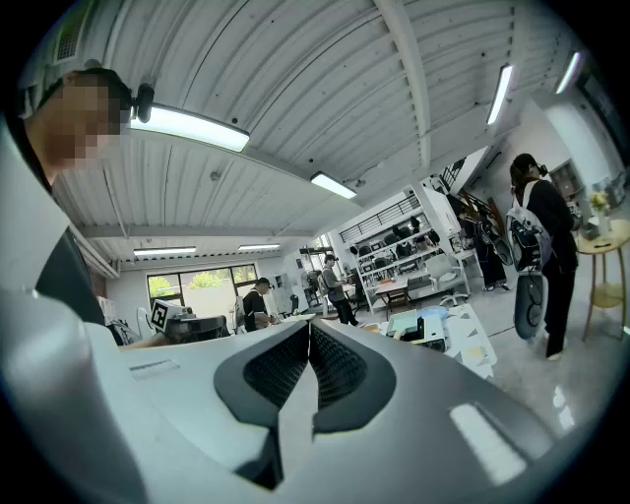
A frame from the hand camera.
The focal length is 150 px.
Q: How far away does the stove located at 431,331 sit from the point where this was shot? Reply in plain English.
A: The z-distance from the camera to the stove located at 431,331 is 1.8 ft.
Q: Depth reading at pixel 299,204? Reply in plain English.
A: From where the picture was taken, pixel 299,204 is about 10.3 ft away.
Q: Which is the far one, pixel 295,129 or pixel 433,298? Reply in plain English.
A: Depth comparison of pixel 295,129 and pixel 433,298: the farther is pixel 433,298.
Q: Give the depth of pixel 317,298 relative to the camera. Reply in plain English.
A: The camera depth at pixel 317,298 is 17.9 ft.
